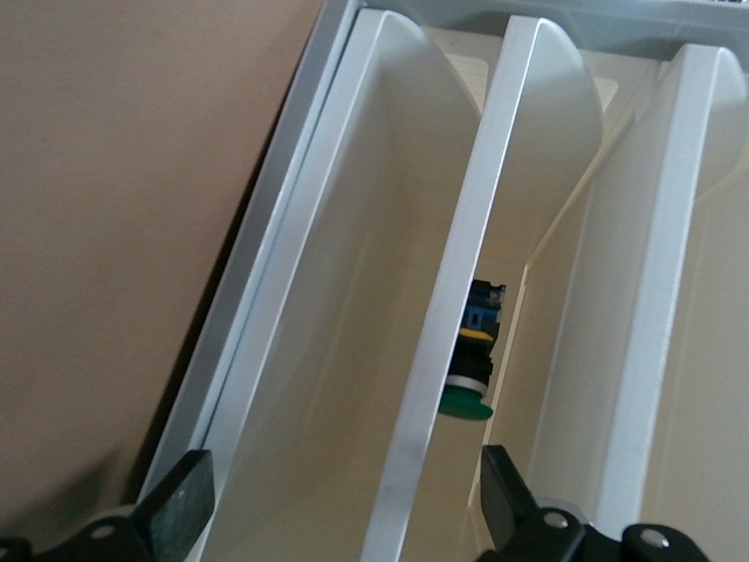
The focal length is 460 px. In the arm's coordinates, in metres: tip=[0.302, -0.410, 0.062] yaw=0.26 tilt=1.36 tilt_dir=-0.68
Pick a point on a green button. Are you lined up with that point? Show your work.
Green button: at (465, 403)
Where the gripper would land, going straight down: (251, 421)
Error right in the image ≈ 0.056 m
Error up in the image ≈ -0.059 m (measured in the arm's xy plane; from this camera angle, the point appears above the landing spot)
Image right, in the arm's axes = (cos(yaw), sin(yaw)) = (cos(0.26), sin(0.26)) = (0.966, 0.257)
Image up, in the arm's axes = (-sin(yaw), cos(yaw)) = (-0.257, 0.966)
Move = error right * image right + error up * image up = 0.056 * (0.966, 0.257) + (-0.059) * (-0.257, 0.966) = (0.069, -0.043) m
Goal = tip + move = (0.302, -0.410) + (0.069, -0.043) = (0.371, -0.453) m
Distance to move = sqrt(0.069^2 + (-0.043)^2) = 0.081 m
Lined up (within 0.02 m)? 0.081 >= 0.02, so no
